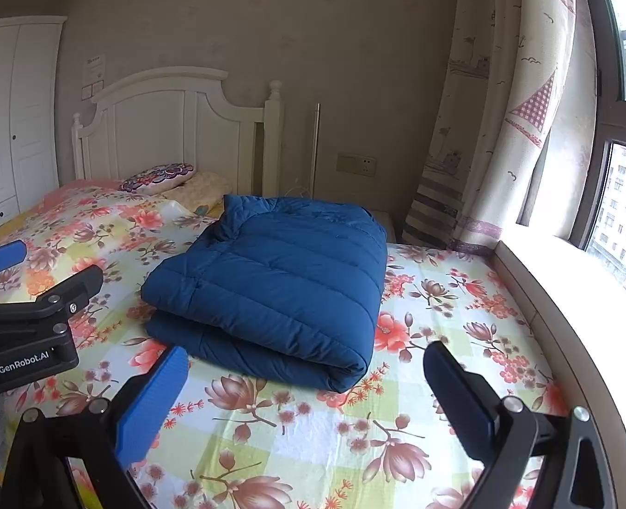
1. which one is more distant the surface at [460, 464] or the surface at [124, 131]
surface at [124, 131]
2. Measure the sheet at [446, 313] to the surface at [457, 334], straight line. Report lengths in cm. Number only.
5.1
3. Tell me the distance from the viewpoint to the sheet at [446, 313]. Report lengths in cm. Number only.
44.6
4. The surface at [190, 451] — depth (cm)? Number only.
21.5
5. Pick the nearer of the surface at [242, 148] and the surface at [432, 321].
surface at [432, 321]
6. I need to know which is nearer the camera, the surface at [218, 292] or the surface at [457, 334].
surface at [218, 292]
